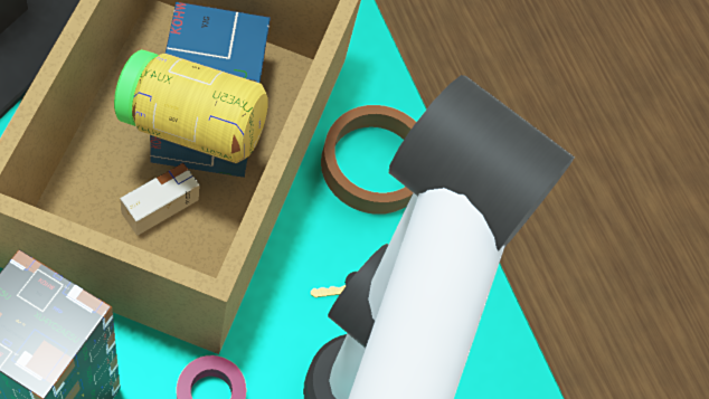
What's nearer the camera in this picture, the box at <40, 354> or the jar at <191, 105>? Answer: the box
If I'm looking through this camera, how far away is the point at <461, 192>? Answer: 0.540 m
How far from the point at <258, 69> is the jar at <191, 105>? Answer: 0.112 m
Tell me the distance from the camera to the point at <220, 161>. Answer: 0.953 m
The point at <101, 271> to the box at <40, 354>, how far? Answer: 0.142 m
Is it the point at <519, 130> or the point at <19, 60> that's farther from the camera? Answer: the point at <19, 60>
